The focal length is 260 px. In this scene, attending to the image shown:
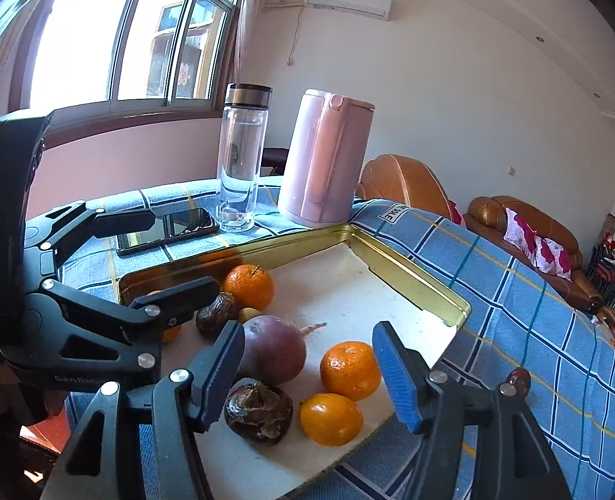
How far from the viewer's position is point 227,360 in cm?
9.0

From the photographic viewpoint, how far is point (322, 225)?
0.431 m

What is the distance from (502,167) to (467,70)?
3.533 feet

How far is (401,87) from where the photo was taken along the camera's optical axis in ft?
6.265

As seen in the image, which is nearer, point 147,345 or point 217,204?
point 147,345

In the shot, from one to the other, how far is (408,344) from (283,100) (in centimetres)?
248.0

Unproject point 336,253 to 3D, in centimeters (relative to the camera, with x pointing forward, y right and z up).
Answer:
(33.5, 3.9, -0.5)

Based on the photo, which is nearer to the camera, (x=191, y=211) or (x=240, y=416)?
(x=240, y=416)

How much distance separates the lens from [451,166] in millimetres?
2162

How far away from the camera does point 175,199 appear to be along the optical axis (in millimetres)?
383

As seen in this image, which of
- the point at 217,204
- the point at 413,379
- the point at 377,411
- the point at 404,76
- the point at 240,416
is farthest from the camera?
the point at 404,76

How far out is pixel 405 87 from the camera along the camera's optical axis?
74.97 inches

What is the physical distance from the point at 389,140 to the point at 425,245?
7.046ft

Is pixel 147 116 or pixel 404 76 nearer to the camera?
pixel 147 116

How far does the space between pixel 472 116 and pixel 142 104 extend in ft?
9.045

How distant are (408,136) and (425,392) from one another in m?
2.524

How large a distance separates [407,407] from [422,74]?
8.695 feet

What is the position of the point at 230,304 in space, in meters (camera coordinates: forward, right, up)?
(0.190, -0.061, -0.042)

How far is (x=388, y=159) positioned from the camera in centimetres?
145.9

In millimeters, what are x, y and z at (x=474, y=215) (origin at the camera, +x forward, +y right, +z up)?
(2140, 1668, 357)

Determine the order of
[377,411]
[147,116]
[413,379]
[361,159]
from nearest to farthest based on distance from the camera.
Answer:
[413,379], [377,411], [361,159], [147,116]

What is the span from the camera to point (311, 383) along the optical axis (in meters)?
0.175

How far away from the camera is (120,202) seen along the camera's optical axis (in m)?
0.332
